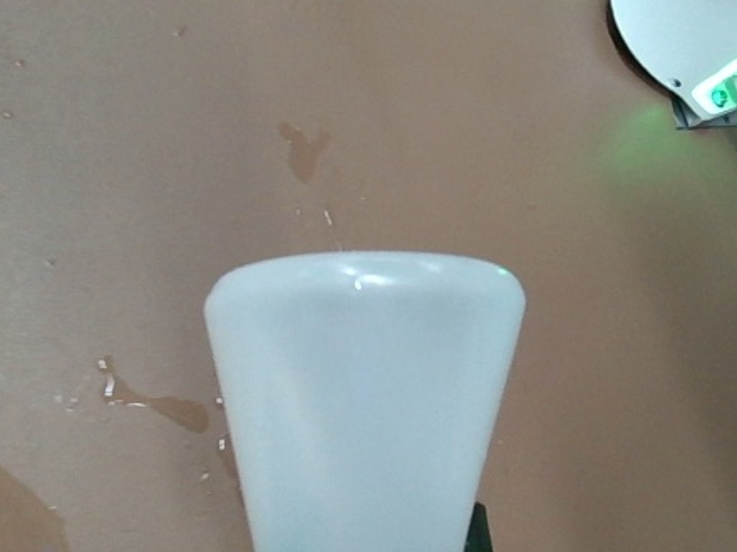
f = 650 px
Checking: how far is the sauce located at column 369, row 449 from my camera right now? It's roughly 0.116 meters from the lens.
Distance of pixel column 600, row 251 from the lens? It's 0.480 meters away.
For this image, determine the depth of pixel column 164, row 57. The camera is 0.397 meters from pixel column 164, row 57.
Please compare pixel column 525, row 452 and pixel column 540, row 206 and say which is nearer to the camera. Pixel column 525, row 452 is in front.
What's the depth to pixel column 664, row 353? Roughly 0.471 meters.
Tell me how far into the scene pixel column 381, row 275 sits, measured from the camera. I'd say 0.116 meters.
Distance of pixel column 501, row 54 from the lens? 0.509 meters.
